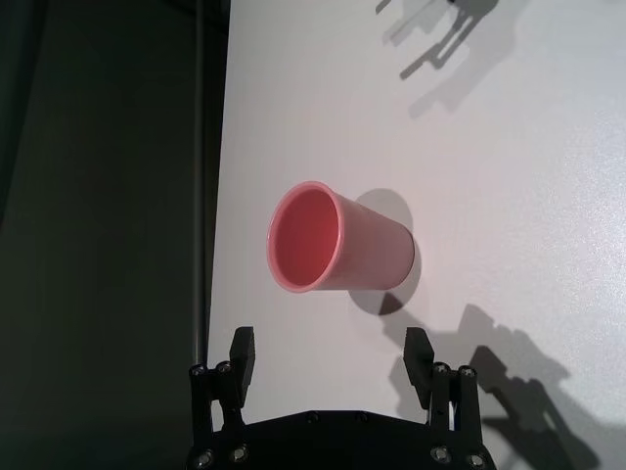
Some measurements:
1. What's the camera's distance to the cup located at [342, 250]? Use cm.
Relative to the camera, the cup located at [342, 250] sits at a depth of 20.8 cm.
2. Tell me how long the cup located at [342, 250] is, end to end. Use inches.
The estimated length of the cup located at [342, 250] is 4.0 in.
